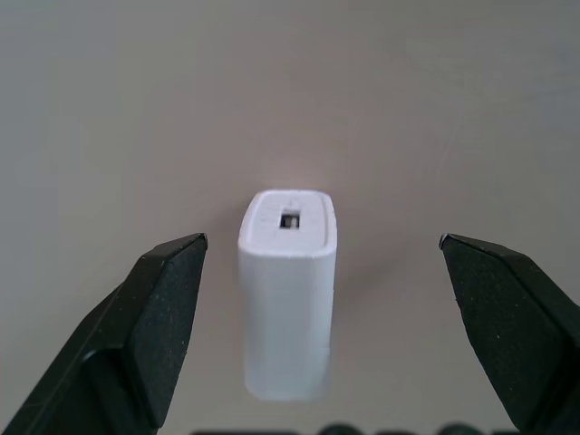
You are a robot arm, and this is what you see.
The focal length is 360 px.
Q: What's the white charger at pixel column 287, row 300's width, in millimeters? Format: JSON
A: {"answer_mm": 23}
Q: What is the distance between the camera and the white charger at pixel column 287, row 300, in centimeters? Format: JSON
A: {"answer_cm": 8.9}
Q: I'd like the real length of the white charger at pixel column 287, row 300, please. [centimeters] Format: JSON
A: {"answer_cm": 6.4}
